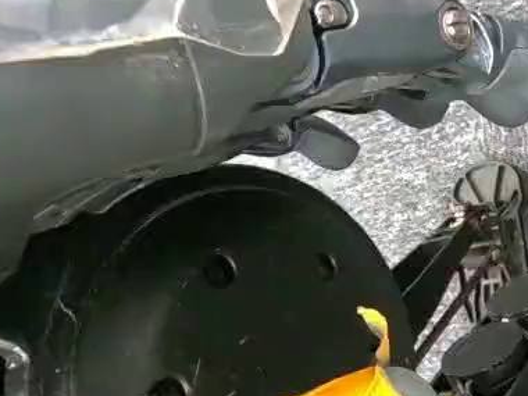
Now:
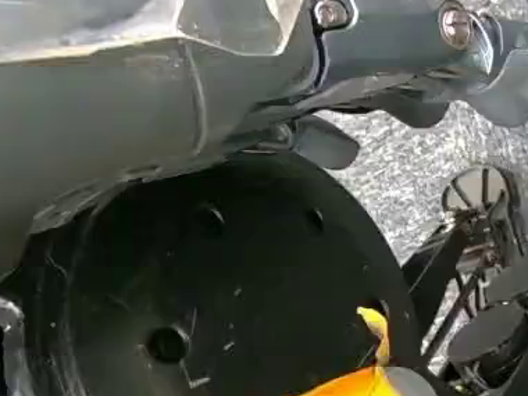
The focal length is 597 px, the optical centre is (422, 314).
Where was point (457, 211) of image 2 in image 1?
[468, 206]
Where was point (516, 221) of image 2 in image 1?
[525, 223]
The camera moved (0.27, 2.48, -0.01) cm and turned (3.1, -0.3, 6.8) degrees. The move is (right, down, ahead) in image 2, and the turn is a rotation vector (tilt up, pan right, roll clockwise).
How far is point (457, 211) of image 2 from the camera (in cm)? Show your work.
Same point in image 1: (468, 206)
Lens distortion: small
With the camera's turn undone = (468, 206) rotated by (-3.1, 0.3, -6.8) degrees = (460, 234)
Shift in y = 234 - 211 = 23 px
Pixels from centre = 234 - 314 = -80 px
Depth = (focal length × move down - pixels from centre × move ahead) / shift = (597 × 2.48 - (-80) × (-0.01)) / 23 = (1480.56 - 0.8) / 23 = 1479.76 / 23 = 64.3 cm
